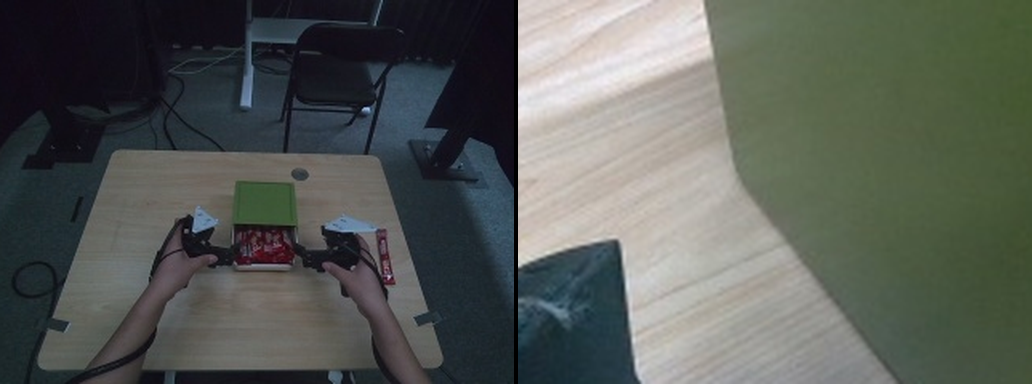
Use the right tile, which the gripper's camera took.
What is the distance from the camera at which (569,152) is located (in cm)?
24.4

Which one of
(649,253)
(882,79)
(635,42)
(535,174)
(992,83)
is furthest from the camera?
(635,42)

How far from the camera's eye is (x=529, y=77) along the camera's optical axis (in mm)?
272

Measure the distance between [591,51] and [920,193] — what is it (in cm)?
19.2

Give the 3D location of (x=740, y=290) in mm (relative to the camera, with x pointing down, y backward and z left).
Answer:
(29, -200, 9)

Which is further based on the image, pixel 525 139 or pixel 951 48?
pixel 525 139

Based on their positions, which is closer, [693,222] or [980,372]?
[980,372]

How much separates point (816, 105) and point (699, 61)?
0.437ft

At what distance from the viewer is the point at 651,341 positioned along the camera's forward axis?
0.19 m

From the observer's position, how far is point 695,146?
9.50 inches

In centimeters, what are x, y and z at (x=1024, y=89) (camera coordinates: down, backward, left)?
(-1.3, -8.4, -3.2)

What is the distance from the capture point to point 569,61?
10.91 inches

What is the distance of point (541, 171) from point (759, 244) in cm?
7.9

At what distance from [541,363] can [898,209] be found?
78 millimetres

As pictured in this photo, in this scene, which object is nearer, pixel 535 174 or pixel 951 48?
pixel 951 48

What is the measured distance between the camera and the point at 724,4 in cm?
17.1

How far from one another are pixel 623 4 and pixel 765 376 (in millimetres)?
181

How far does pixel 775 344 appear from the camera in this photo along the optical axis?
18.7 centimetres

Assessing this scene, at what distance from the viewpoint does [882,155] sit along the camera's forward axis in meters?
0.13

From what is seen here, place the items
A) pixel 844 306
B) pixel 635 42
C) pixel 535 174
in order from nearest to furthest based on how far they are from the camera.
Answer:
pixel 844 306, pixel 535 174, pixel 635 42

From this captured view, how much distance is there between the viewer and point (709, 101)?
0.26 metres

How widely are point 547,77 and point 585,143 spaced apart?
4.1cm

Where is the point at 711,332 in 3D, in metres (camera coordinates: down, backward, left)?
(0.039, -0.192, 0.017)
